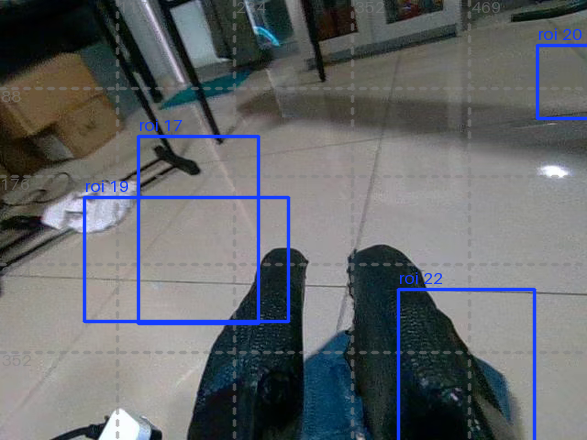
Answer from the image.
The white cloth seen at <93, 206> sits 122.7 centimeters from the camera.
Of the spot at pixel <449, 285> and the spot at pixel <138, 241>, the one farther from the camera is the spot at pixel <138, 241>.
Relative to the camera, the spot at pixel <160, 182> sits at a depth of 129.3 centimeters.
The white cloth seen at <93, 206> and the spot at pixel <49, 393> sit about 68.1 centimeters from each other.
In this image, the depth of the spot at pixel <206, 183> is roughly 118.5 centimeters.
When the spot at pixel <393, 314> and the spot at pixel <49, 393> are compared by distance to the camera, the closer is the spot at pixel <393, 314>.
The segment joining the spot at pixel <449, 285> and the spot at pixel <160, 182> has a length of 101.4 centimeters.
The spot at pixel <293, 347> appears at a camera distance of 6.2 centimeters.
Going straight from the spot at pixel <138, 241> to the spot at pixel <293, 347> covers 106.3 centimeters.
